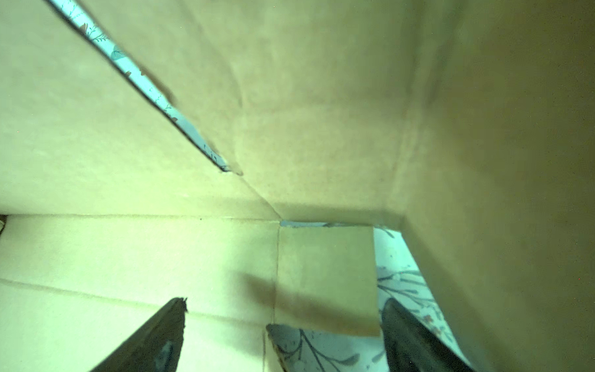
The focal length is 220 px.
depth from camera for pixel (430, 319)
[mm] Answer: ~116 mm
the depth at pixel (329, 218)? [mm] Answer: ~123 mm
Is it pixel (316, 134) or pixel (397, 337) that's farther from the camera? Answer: pixel (397, 337)
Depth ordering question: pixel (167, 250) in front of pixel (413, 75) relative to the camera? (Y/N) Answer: N
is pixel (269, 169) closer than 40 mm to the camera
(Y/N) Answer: N
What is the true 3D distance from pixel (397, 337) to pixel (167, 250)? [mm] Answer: ~137 mm
